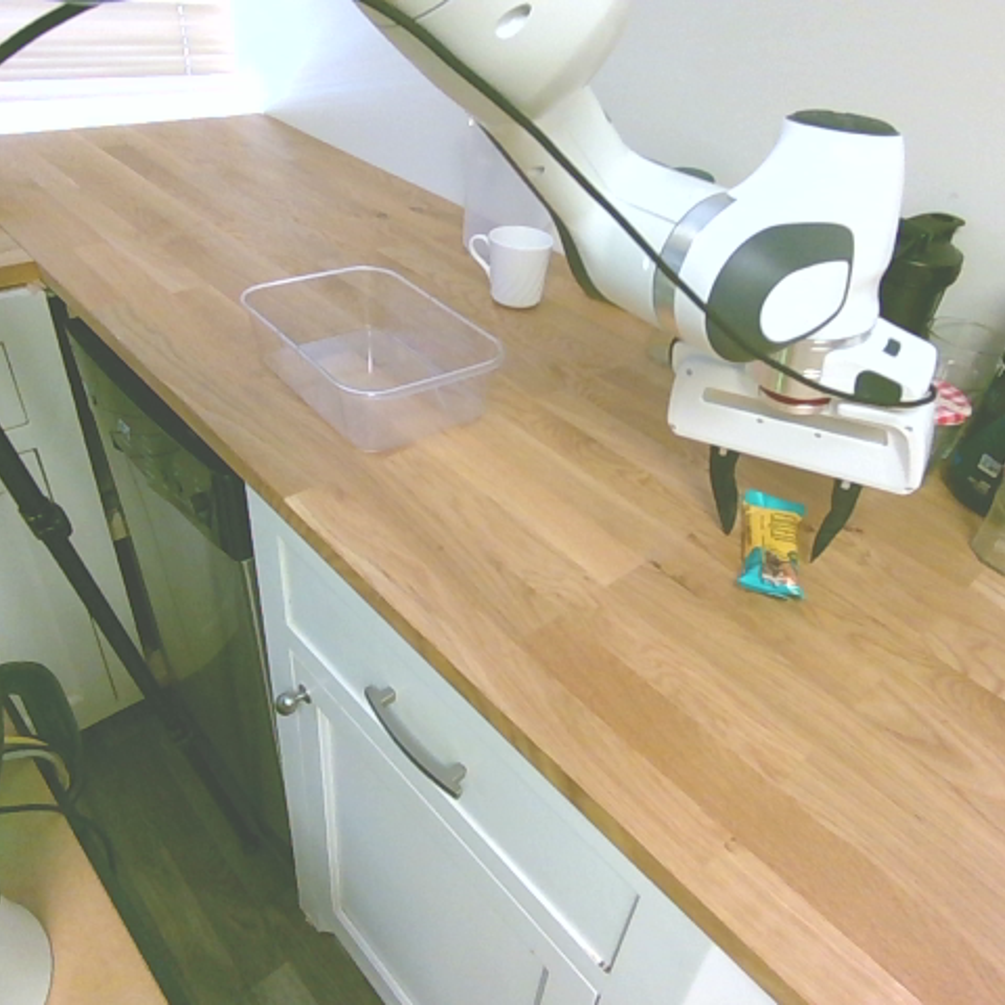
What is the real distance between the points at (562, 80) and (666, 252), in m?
0.167
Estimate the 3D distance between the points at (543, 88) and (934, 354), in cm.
36.9
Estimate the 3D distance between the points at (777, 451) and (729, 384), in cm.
6.6
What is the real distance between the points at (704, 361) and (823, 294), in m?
0.153
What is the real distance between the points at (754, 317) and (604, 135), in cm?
14.5
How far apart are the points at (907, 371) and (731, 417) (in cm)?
13.5
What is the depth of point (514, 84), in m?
0.327
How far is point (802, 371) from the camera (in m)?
0.554
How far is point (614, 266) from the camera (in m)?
0.519
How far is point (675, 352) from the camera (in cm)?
64.9
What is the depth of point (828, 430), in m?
0.598
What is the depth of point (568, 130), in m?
0.465
